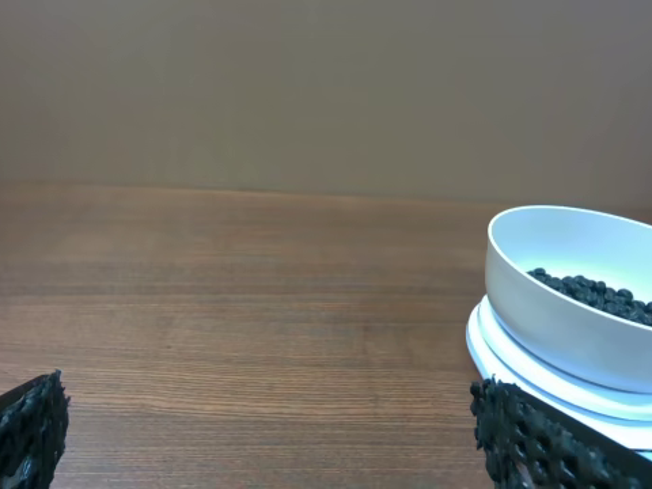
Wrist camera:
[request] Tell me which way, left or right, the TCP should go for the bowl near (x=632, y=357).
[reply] Pretty sure it's right.
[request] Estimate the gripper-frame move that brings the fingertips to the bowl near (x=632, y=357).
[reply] Move the gripper 19.7 centimetres to the right, 9.2 centimetres down and 12.2 centimetres forward.
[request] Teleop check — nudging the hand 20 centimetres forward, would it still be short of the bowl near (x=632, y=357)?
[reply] no
